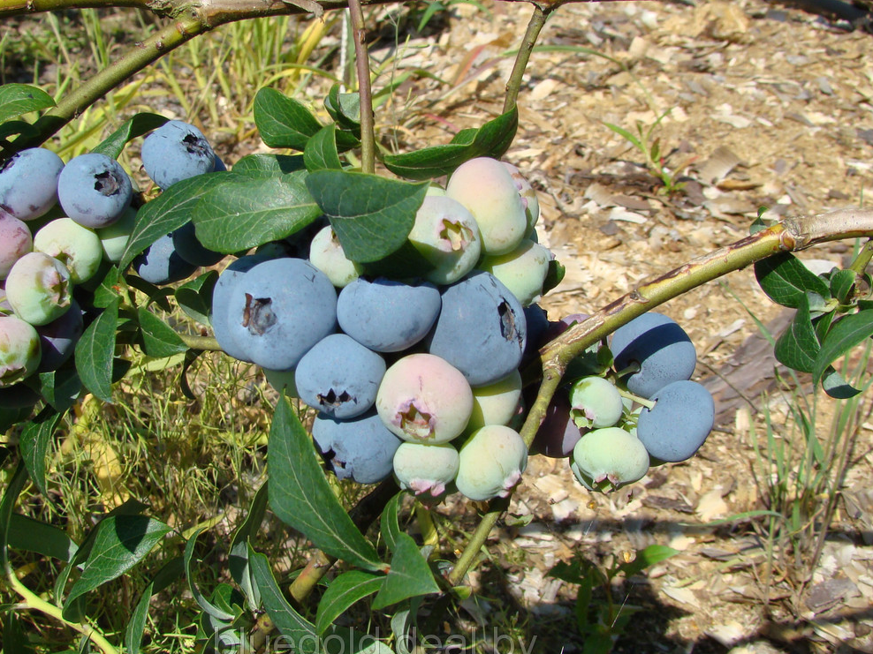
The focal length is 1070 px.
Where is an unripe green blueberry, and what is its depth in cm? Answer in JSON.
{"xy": [489, 202], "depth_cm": 16.7}
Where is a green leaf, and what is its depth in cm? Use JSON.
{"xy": [311, 493], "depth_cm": 16.8}
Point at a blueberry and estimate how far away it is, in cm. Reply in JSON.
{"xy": [277, 312], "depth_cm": 16.1}
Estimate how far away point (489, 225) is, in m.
0.168
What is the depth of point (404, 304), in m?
0.157
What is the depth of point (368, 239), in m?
0.151
